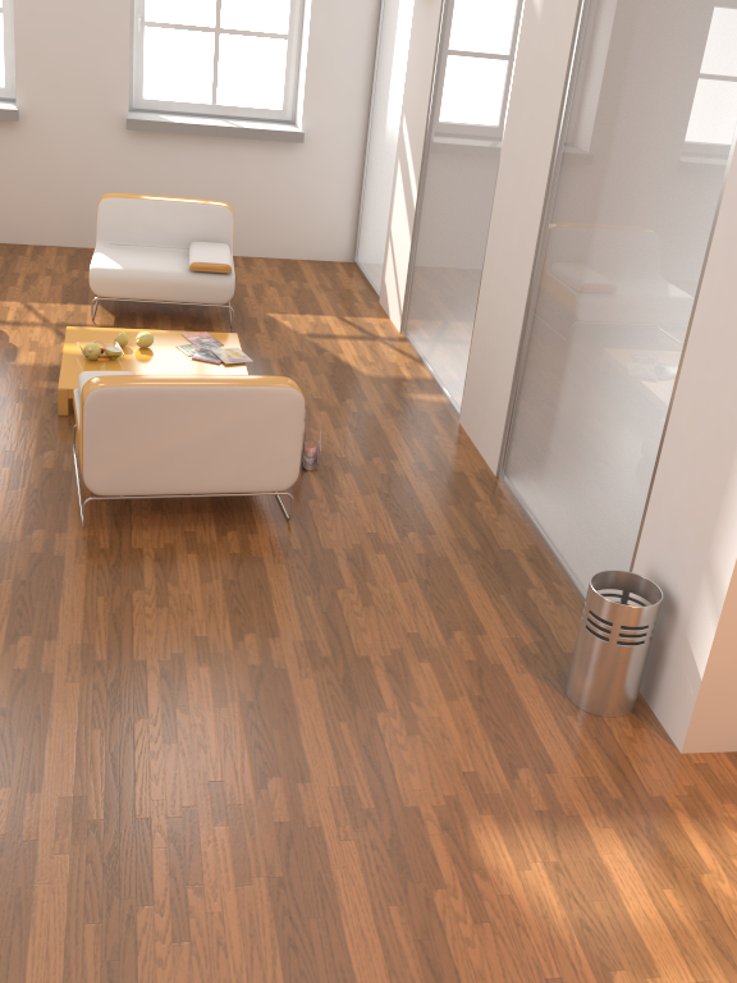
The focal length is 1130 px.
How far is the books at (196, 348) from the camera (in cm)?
650.9
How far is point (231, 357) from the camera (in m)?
6.43
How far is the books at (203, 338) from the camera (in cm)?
666.2
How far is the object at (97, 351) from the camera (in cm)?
622.8
